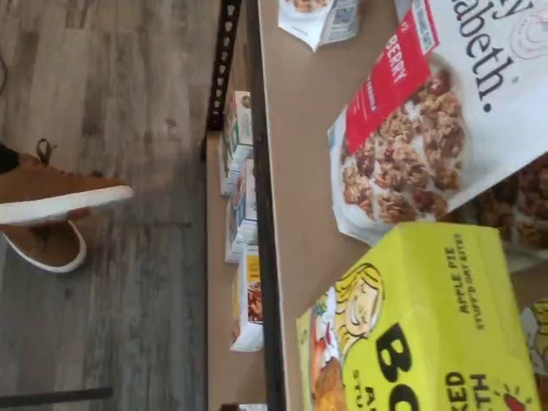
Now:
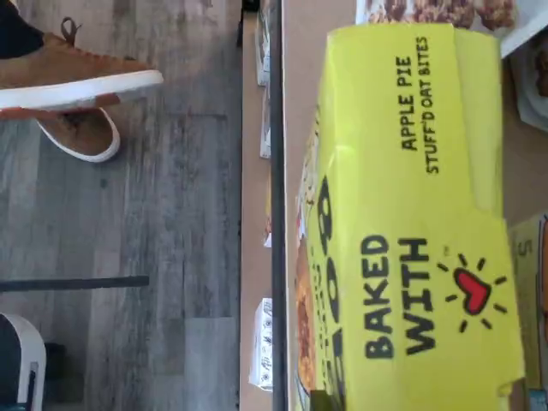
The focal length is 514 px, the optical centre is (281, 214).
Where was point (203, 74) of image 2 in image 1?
[168, 186]
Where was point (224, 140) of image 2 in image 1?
[189, 247]
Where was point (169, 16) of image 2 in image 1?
[137, 135]
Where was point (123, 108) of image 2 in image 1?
[91, 219]
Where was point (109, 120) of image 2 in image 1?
[76, 232]
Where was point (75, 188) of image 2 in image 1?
[40, 300]
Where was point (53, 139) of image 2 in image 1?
[20, 252]
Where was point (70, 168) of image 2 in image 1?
[35, 279]
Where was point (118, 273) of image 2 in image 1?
[81, 385]
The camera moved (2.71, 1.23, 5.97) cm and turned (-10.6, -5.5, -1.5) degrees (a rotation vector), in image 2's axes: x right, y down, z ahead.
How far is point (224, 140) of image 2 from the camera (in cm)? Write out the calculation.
Match in image 1: (189, 247)
Lens distortion: small
Without the rotation = (189, 247) rotated by (10.6, 5.5, 1.5) degrees = (239, 150)
Parallax in x = 239 - 224 = 15 px
Pixels from centre = 239 - 281 = -42 px
Depth = (focal length * move right - pixels from centre * move ahead) / parallax = (514 * 2.71 - (-42) * 5.97) / 15 = (1392.94 - (-250.74)) / 15 = 1643.68 / 15 = 109.6 cm
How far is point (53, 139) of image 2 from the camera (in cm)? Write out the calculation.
Match in image 1: (20, 252)
Lens distortion: small
Without the rotation = (20, 252) rotated by (10.6, 5.5, 1.5) degrees = (79, 151)
Parallax in x = 79 - 53 = 26 px
Pixels from centre = 79 - 281 = -202 px
Depth = (focal length * move right - pixels from centre * move ahead) / parallax = (514 * 2.71 - (-202) * 5.97) / 26 = (1392.94 - (-1205.94)) / 26 = 2598.88 / 26 = 100.0 cm
